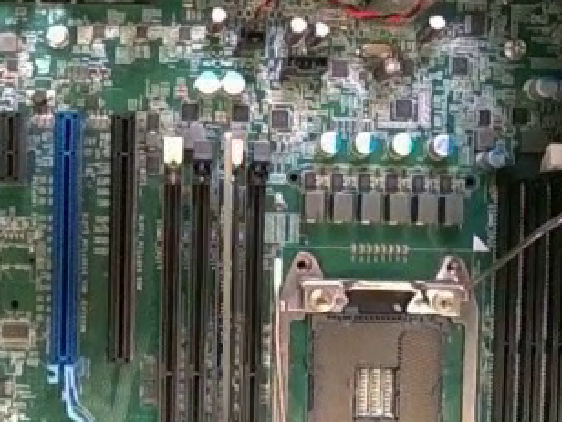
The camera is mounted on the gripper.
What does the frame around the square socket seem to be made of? Silvery metal
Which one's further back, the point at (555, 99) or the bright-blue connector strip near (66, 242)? point at (555, 99)
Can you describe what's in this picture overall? A green circuit board fills the view, crowded with small chips, capacitors and long slots. One upright slot on the left is bright blue, while several others are dark. At the lower right is a square socket in a metal frame, and red wires cross the top edge.
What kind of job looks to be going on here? It looks like work on a computer motherboard, perhaps assembling or repairing it, though no action is clearly visible.
